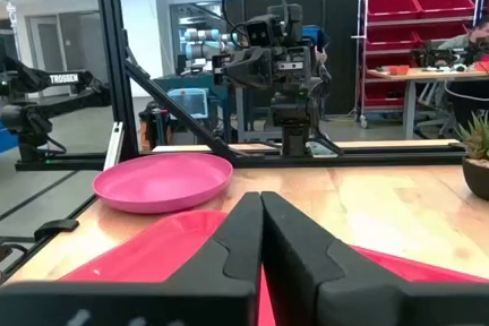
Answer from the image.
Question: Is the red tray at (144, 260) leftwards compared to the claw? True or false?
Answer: true

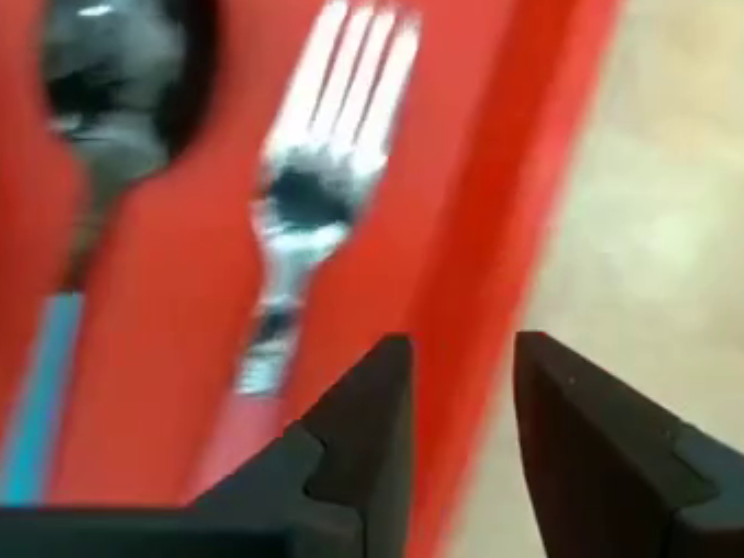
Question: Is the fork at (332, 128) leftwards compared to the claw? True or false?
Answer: true

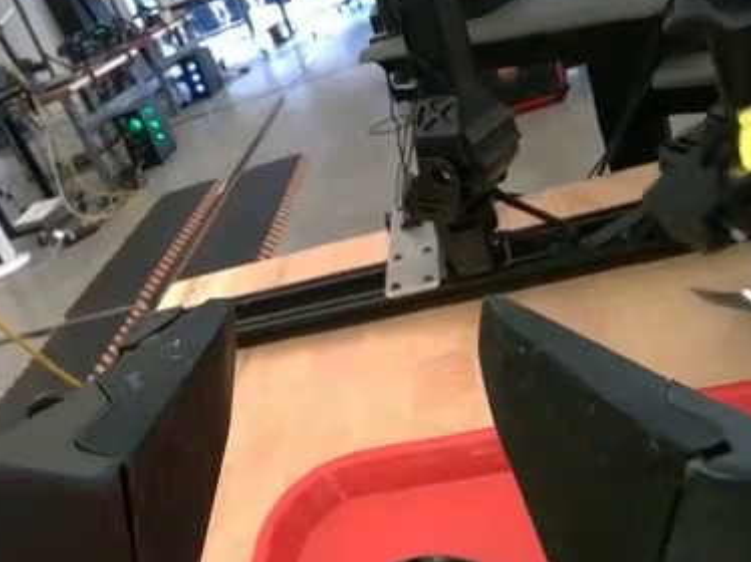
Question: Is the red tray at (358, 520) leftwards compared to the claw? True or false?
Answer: false

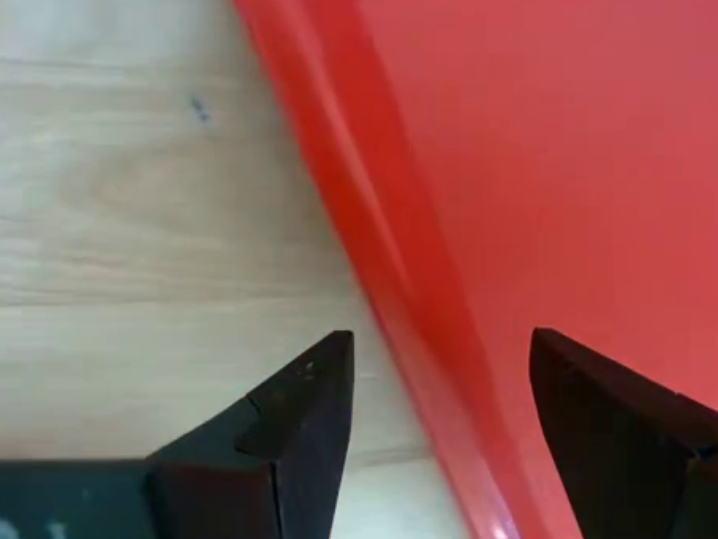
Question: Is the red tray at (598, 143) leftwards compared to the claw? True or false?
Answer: false

